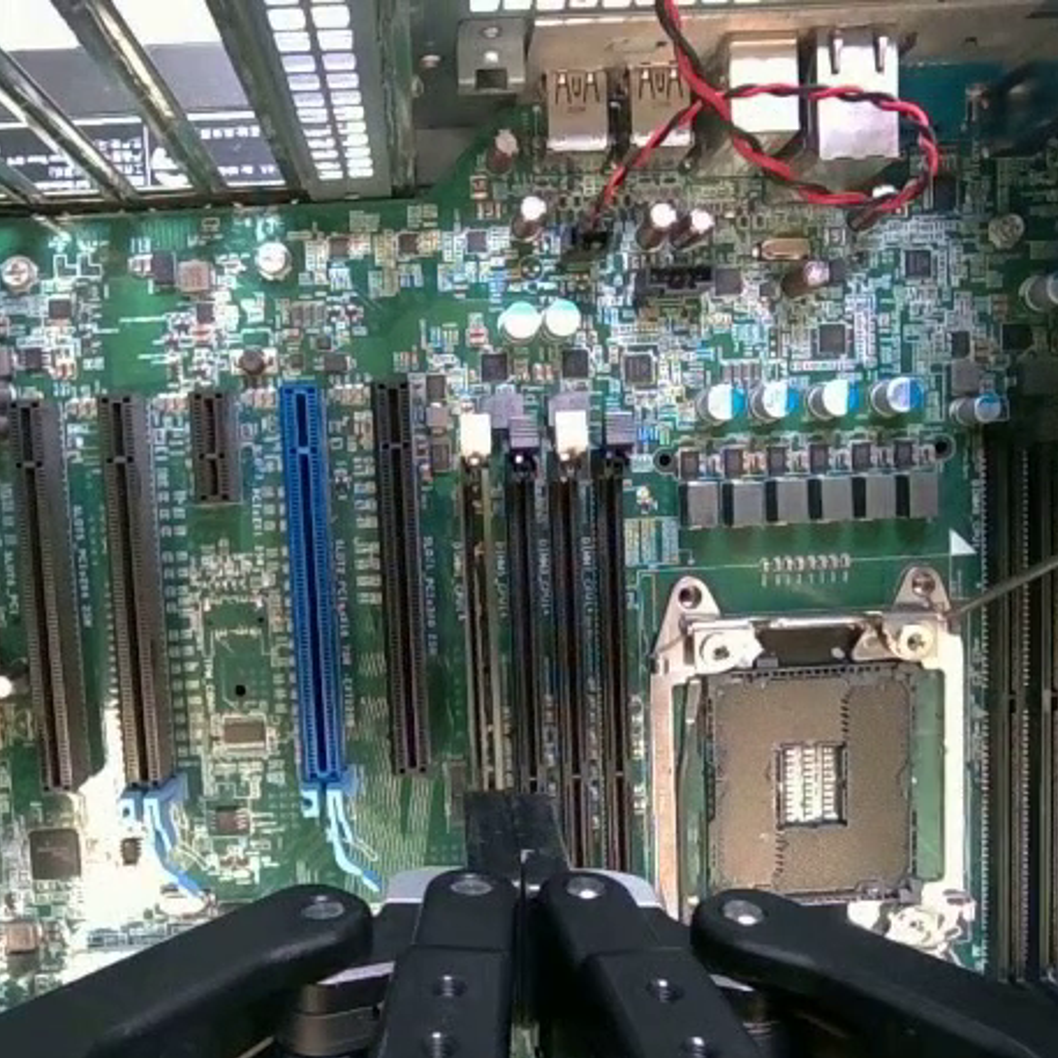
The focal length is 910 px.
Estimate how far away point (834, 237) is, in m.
0.212
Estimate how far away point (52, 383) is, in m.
0.212
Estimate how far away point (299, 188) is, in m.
0.203
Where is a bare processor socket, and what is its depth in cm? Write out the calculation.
Position in the image: (813, 774)
Opposite edges: (651, 743), (963, 739)
Size in the image = sqrt((963 - 651)^2 + (743 - 739)^2) = 312 px
Physical size ≈ 7.7 cm
Distance from the camera = focal length * physical size / size in the image = 910 * 7.7 / 312 = 22.5 cm
